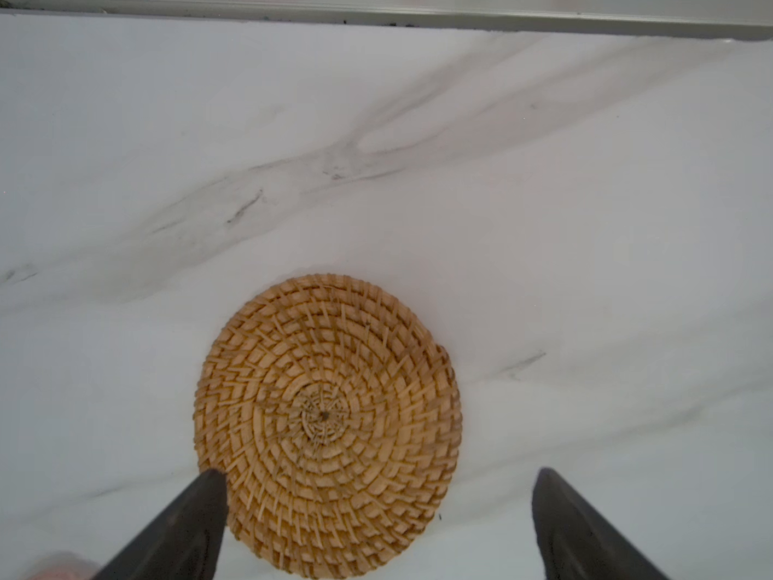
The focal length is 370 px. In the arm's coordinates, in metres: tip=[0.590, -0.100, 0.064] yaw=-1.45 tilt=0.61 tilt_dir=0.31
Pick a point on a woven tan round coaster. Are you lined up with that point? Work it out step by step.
Woven tan round coaster: pixel (327, 406)
Going straight down, the gripper lands at: (391, 443)
Offset right in the image: about -0.025 m
Offset up in the image: about 0.012 m
Image right, in the arm's axes = (cos(yaw), sin(yaw)) = (cos(-1.45), sin(-1.45)) = (0.121, -0.993)
Image up, in the arm's axes = (-sin(yaw), cos(yaw)) = (0.993, 0.121)
Move = offset right * image right + offset up * image up = -0.025 * (0.121, -0.993) + 0.012 * (0.993, 0.121) = (0.009, 0.026) m
Goal = tip + move = (0.590, -0.100) + (0.009, 0.026) = (0.599, -0.074) m
Length of the move = sqrt(0.009^2 + 0.026^2) = 0.028 m
Lined up (within 0.02 m)? 0.028 >= 0.02, so no
